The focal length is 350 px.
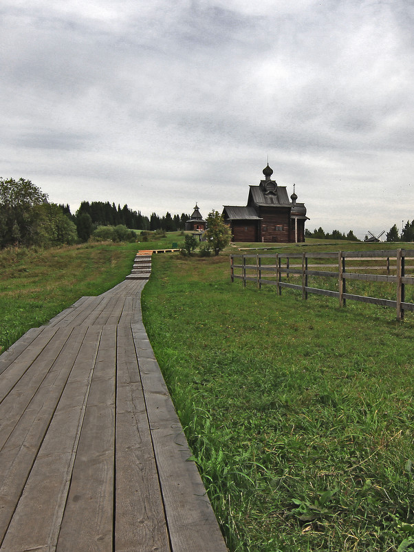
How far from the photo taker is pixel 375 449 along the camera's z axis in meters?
2.73

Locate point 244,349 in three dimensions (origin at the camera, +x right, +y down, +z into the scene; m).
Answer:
(0.60, 1.17, 5.65)

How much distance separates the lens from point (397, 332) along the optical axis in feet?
21.6

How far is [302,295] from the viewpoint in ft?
38.1

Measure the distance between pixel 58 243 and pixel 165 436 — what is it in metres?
76.2

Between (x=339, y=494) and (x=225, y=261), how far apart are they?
27.5 meters

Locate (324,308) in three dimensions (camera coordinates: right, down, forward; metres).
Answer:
(3.14, 0.87, 9.42)

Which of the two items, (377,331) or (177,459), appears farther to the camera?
(377,331)

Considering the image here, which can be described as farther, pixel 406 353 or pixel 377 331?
pixel 377 331

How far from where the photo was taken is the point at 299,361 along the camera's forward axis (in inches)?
196

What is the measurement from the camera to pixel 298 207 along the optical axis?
191ft

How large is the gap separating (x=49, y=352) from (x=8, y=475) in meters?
3.10

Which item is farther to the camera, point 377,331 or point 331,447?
point 377,331

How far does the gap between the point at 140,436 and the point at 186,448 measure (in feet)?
1.31

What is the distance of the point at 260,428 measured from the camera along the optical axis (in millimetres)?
3141

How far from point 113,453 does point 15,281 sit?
20.7m

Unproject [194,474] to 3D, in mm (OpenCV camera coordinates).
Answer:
(-79, 1239, 2211)

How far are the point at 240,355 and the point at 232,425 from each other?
6.85 feet

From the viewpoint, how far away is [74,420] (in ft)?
9.70

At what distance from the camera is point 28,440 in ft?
8.65

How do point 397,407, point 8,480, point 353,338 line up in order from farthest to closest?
point 353,338 > point 397,407 > point 8,480

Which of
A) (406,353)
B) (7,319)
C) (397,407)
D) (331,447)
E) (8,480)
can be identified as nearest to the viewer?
(8,480)

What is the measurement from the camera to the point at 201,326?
24.5ft
